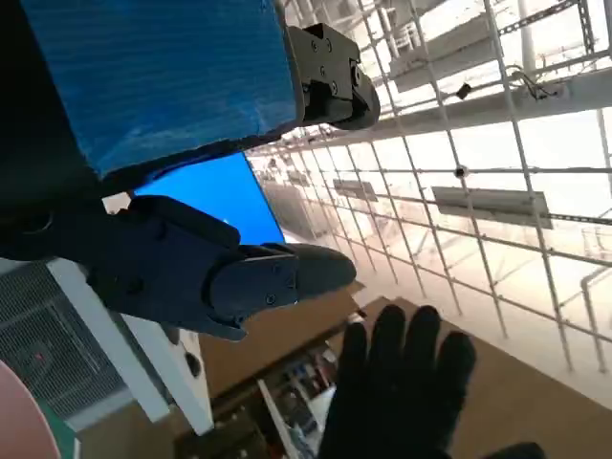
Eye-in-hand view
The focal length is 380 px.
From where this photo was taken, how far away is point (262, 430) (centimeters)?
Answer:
Its depth is about 281.4 cm.
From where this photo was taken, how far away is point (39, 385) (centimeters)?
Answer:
Its depth is about 112.5 cm.
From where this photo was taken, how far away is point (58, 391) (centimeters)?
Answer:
Its depth is about 113.6 cm.
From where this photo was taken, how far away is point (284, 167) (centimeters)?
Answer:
Its depth is about 618.3 cm.
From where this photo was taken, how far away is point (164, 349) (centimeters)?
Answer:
Its depth is about 102.2 cm.
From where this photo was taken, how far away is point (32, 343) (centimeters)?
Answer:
Its depth is about 113.0 cm.
